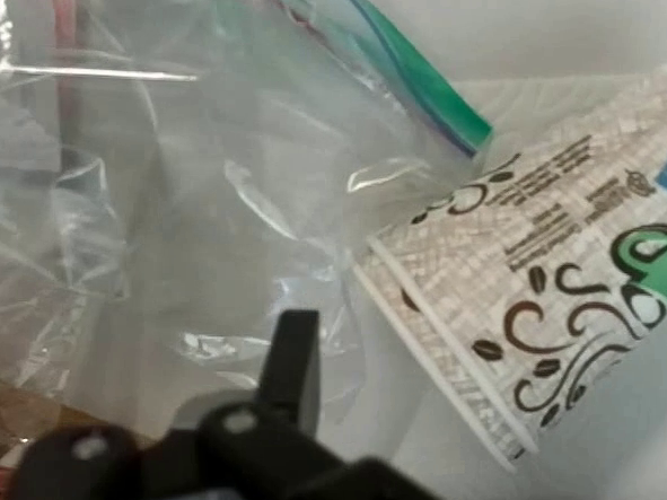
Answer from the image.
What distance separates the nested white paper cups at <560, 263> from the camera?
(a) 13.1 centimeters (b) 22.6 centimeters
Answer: (b)
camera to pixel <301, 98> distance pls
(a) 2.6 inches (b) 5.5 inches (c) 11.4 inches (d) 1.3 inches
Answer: (c)
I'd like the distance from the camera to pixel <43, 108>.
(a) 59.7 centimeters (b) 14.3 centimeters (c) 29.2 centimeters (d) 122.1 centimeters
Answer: (c)
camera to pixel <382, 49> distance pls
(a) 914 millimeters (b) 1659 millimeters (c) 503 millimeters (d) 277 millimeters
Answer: (d)
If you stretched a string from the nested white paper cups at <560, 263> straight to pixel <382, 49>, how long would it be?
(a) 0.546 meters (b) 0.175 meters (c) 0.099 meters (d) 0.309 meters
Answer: (c)
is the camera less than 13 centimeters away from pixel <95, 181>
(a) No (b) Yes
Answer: (a)
